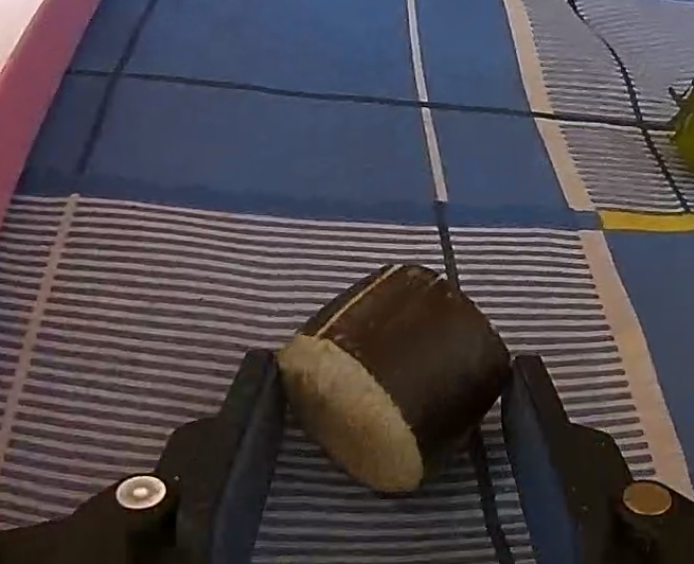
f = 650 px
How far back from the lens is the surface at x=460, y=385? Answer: 10.4 centimetres.
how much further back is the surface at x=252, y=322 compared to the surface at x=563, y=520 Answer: 5.7 centimetres.
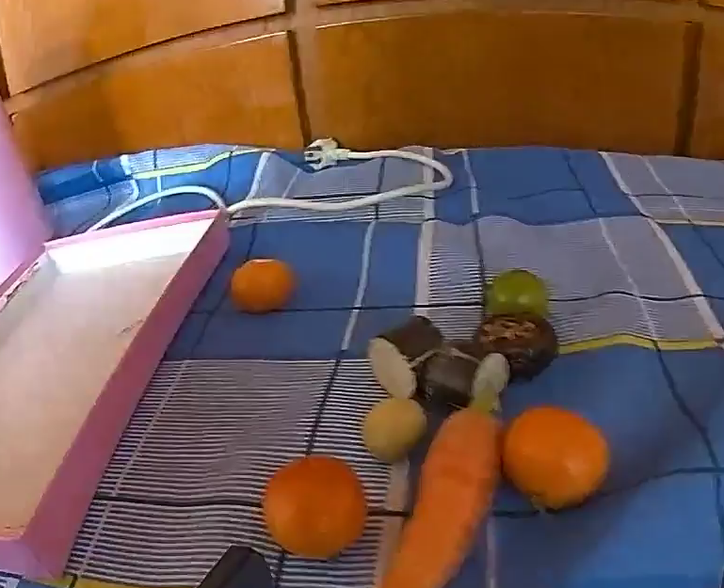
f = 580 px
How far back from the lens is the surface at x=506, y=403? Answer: 25.7 centimetres.
